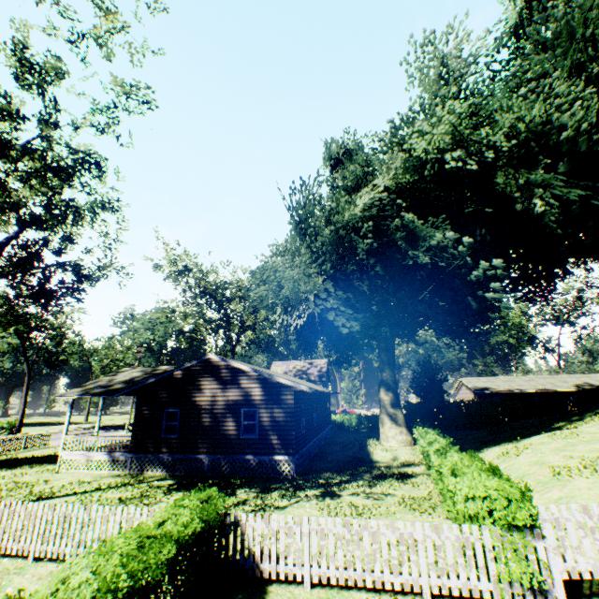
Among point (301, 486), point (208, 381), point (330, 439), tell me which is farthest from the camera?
point (330, 439)

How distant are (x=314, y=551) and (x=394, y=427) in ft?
59.8

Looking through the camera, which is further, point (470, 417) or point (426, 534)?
point (470, 417)

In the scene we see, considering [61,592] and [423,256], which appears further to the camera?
[423,256]

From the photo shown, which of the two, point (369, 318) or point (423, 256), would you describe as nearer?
point (423, 256)

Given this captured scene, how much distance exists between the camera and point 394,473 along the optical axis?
642 inches

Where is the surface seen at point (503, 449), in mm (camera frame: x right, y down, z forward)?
(11788, 8699, 17344)

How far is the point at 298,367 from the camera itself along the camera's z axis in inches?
2355

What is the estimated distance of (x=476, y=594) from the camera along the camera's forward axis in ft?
19.9

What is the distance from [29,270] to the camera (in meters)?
15.6

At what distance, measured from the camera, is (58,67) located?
1161 cm

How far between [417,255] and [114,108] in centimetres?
1579

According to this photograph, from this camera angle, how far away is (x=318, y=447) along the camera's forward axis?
2481 centimetres

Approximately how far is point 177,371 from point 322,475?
1044cm

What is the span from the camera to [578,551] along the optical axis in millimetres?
5953

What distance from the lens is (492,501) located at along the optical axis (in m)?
6.57

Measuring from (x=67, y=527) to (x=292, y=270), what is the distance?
2145 cm

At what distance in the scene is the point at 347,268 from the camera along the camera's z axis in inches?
962

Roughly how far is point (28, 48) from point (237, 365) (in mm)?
16789

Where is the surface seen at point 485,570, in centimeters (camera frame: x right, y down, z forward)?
(381, 556, 615)

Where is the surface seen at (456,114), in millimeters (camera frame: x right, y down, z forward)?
(8076, -9523, 15430)

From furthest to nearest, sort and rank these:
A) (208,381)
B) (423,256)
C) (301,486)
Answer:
(208,381) → (423,256) → (301,486)

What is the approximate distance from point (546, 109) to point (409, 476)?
2353 centimetres
